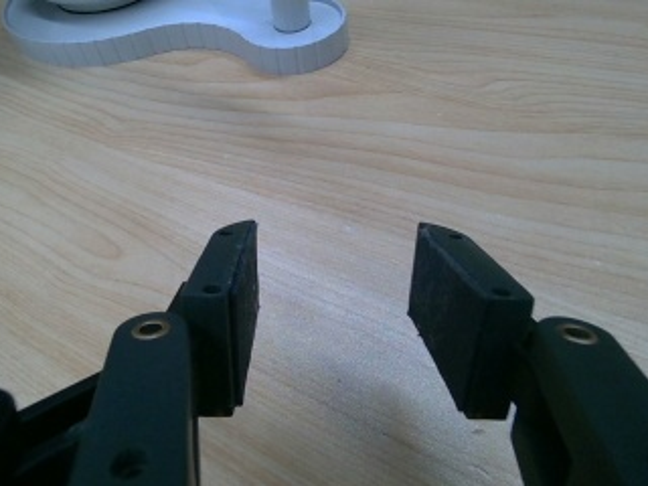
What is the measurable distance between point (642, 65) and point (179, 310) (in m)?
0.24

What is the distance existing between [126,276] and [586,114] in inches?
7.87

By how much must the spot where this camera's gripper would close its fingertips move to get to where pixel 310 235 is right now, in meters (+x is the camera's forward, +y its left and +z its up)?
(0.050, 0.007, 0.011)

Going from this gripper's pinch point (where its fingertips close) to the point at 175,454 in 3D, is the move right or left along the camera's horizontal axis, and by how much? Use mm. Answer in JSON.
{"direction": "left", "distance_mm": 19}

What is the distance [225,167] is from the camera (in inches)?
7.43

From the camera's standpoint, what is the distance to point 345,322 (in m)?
0.14

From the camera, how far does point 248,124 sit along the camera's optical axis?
0.21 m

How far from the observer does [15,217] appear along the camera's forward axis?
0.585 feet

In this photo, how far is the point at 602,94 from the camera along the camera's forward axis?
0.666ft

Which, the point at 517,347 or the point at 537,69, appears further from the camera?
the point at 537,69

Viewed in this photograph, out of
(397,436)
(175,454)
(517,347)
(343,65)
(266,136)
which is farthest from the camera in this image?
(343,65)

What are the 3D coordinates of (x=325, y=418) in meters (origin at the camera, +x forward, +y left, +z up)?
(0.122, 0.000, -0.049)

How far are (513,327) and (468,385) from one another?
0.045ft

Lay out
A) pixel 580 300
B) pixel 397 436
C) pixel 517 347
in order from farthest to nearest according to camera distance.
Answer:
pixel 580 300 > pixel 397 436 > pixel 517 347

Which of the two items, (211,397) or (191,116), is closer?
(211,397)

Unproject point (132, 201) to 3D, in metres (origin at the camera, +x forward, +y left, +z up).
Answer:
(0.179, 0.080, 0.017)

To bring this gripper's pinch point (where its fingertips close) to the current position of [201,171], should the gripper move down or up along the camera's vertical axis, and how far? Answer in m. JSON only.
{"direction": "up", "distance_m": 0.040}

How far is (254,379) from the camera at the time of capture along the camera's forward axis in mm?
130

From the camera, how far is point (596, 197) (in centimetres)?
16.5

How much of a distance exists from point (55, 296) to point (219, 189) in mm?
73

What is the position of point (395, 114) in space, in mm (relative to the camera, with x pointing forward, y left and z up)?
(204, -33, 59)

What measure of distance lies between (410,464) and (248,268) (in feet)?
0.22

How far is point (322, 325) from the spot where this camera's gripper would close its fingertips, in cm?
3.2

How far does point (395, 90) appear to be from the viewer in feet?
0.71

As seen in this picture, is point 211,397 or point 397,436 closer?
point 211,397

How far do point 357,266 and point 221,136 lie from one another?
0.315 ft

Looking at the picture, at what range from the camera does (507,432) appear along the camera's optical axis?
0.386 feet
